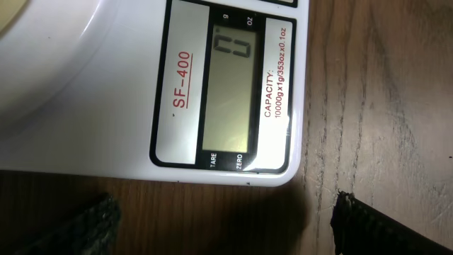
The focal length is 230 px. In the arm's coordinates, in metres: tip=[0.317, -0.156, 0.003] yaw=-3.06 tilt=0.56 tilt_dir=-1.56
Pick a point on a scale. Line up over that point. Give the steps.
Scale: at (151, 89)
Spot straight below the gripper: (224, 201)
Error right in the image: about -0.030 m
Error up in the image: about 0.048 m
Image right, in the arm's axes = (cos(yaw), sin(yaw)) = (cos(-3.06), sin(-3.06)) = (-0.997, -0.082)
Image up, in the arm's axes = (-sin(yaw), cos(yaw)) = (0.082, -0.997)
Move = error right * image right + error up * image up = -0.030 * (-0.997, -0.082) + 0.048 * (0.082, -0.997) = (0.034, -0.045) m
Goal = tip + move = (0.317, -0.156) + (0.034, -0.045) = (0.351, -0.201) m
Length of the move = sqrt(0.034^2 + (-0.045)^2) = 0.056 m
Already lined up (within 0.02 m)? 0.056 >= 0.02, so no
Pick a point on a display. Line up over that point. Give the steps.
Display: at (231, 81)
Spot straight below the gripper: (224, 201)
Error right in the image: about 0.001 m
Error up in the image: about 0.053 m
Image right, in the arm's axes = (cos(yaw), sin(yaw)) = (cos(-3.06), sin(-3.06)) = (-0.997, -0.082)
Image up, in the arm's axes = (-sin(yaw), cos(yaw)) = (0.082, -0.997)
Move = error right * image right + error up * image up = 0.001 * (-0.997, -0.082) + 0.053 * (0.082, -0.997) = (0.003, -0.053) m
Goal = tip + move = (0.317, -0.156) + (0.003, -0.053) = (0.320, -0.209) m
Length of the move = sqrt(0.003^2 + (-0.053)^2) = 0.053 m
Already lined up (within 0.02 m)? 0.053 >= 0.02, so no
